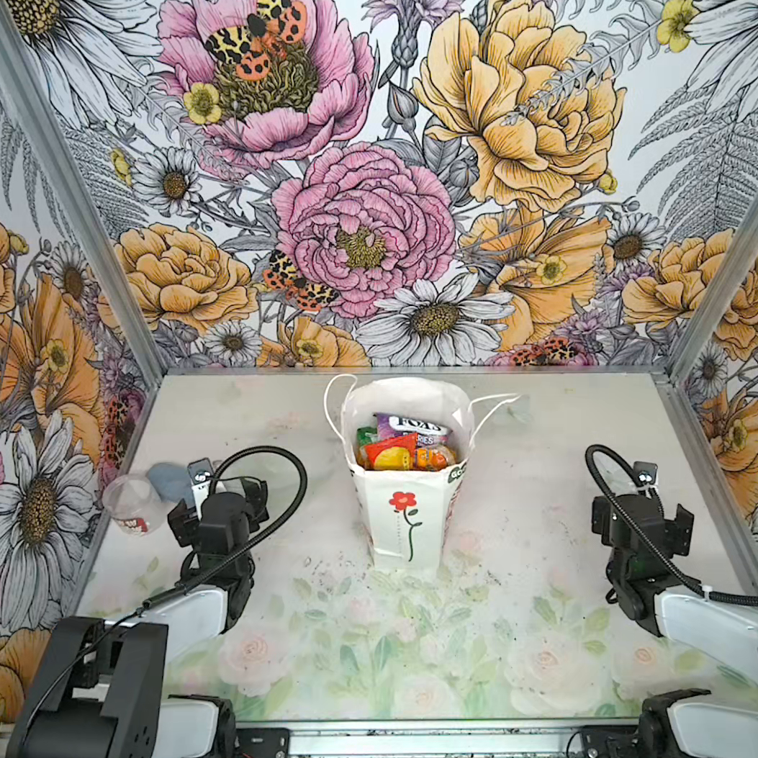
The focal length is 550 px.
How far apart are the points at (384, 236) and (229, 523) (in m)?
0.604
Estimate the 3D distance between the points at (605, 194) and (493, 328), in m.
0.339
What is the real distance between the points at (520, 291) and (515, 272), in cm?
5.2
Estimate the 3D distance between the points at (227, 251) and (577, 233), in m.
0.657
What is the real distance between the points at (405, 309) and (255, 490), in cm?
50.7
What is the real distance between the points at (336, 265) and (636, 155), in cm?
55.6
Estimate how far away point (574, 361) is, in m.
1.274
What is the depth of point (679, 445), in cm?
111.5
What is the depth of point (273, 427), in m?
1.125
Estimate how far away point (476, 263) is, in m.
1.064
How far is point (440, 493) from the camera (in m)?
0.769
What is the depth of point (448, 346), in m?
1.225
